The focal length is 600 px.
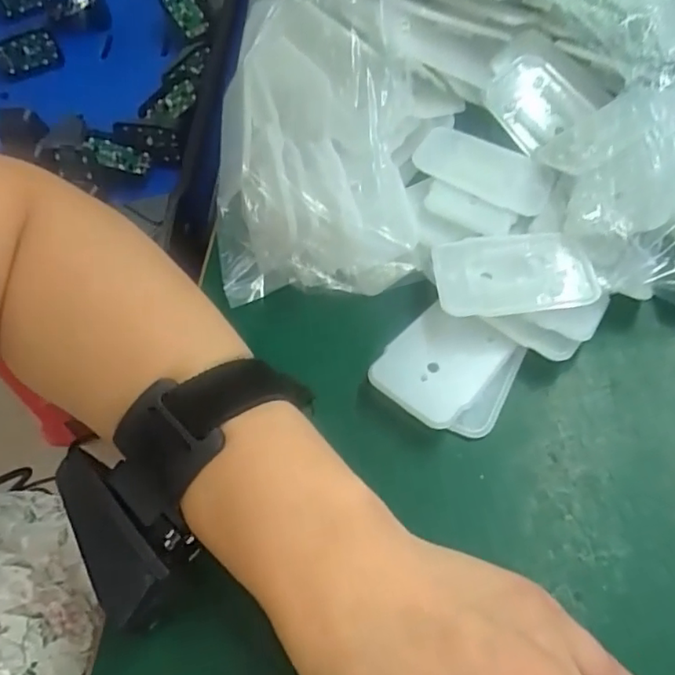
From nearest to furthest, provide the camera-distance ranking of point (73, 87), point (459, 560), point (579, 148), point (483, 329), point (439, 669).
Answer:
point (439, 669), point (459, 560), point (483, 329), point (579, 148), point (73, 87)

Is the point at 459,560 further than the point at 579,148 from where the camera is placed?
No

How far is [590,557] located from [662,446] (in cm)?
5.7

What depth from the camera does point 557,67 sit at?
1.061ft

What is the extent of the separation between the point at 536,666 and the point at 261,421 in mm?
112

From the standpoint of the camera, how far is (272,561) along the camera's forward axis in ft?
0.621

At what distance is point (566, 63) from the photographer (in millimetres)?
322

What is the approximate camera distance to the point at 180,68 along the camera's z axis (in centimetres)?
58.6

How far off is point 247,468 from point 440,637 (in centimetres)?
7.8

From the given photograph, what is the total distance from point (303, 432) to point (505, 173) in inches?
6.71

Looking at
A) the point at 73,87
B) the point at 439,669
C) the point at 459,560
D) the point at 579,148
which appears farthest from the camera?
the point at 73,87

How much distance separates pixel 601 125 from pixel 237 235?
0.621 feet

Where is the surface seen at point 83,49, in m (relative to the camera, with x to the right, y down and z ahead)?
(-0.288, -0.328, 0.678)

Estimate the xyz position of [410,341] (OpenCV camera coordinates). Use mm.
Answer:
(33, 2, 268)

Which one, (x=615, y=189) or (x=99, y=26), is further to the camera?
(x=99, y=26)

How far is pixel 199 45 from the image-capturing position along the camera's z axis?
59.4 centimetres

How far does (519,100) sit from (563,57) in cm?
3.2

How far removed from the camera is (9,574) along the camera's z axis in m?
0.328

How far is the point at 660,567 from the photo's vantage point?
0.226 meters

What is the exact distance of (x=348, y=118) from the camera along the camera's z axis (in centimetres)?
29.8

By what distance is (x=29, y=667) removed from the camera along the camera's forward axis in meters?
0.283

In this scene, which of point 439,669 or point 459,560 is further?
point 459,560

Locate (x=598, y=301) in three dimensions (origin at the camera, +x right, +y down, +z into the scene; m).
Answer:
(0.112, -0.015, 0.256)
